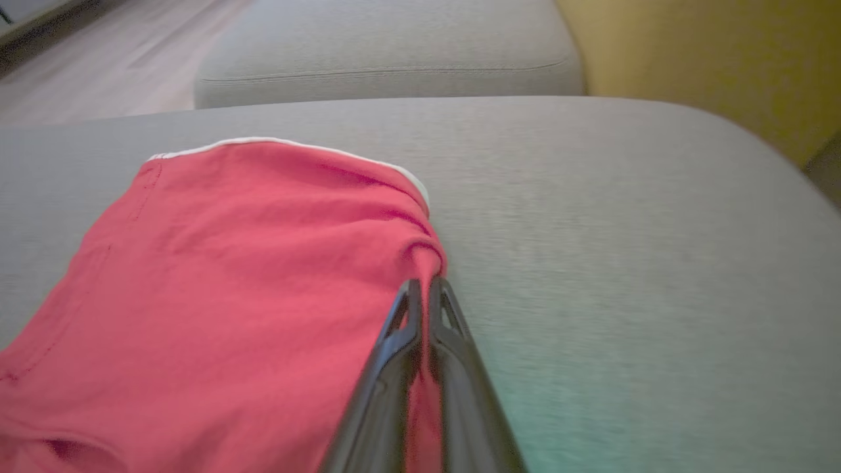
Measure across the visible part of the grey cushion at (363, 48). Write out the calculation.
True size ≈ 53.9 cm
Opposite edges: (209, 54), (571, 41)
Size in the image = √((571 − 209)² + (54 − 41)²) = 362 px
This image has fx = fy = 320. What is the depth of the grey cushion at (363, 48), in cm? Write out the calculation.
Distance = focal length × true size / size in the image = 320 × 53.9 / 362 = 47.6 cm
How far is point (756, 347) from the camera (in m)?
0.149
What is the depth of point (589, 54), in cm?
42.9
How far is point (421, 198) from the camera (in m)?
0.190
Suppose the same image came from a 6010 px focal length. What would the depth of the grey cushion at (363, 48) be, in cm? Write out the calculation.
Distance = focal length × true size / size in the image = 6010 × 53.9 / 362 = 894.9 cm
